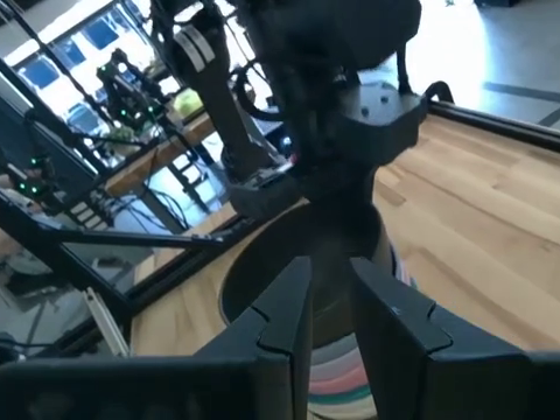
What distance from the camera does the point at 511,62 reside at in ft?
7.801

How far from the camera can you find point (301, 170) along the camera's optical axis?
28.3 cm

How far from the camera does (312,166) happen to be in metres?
0.290

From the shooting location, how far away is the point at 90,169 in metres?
1.973

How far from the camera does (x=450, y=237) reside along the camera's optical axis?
49.5 cm

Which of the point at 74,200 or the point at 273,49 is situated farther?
the point at 74,200

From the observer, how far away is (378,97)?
0.832ft

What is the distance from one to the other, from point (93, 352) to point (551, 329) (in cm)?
75.9

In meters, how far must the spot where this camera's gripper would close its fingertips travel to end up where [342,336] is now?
0.140

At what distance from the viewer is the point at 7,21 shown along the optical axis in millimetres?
3845

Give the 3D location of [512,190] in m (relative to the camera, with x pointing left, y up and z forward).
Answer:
(-0.315, 0.026, 0.495)

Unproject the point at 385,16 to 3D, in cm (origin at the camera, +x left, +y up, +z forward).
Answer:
(-5.7, 10.3, 19.9)

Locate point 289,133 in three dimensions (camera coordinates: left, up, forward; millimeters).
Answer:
(-8, 59, 294)

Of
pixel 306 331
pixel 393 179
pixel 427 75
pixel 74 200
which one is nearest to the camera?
pixel 306 331

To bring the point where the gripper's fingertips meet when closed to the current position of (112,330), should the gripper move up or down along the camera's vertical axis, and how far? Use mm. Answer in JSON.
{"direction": "down", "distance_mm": 195}

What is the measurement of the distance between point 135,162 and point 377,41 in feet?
5.564

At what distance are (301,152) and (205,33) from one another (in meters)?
0.265

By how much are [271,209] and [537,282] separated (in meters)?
0.319

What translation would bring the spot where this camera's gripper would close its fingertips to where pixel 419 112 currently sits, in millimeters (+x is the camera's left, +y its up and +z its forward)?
(-76, 83, 139)

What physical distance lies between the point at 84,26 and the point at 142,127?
268.6cm

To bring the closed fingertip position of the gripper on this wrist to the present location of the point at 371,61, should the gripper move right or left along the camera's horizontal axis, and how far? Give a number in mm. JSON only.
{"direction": "right", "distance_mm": 35}

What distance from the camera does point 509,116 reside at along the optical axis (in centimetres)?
198.8

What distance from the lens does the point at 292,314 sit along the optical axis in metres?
0.071

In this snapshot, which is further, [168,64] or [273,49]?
[168,64]

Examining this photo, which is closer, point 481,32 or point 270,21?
point 270,21

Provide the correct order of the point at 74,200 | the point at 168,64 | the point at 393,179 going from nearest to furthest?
the point at 168,64
the point at 393,179
the point at 74,200

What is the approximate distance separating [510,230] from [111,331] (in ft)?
2.142
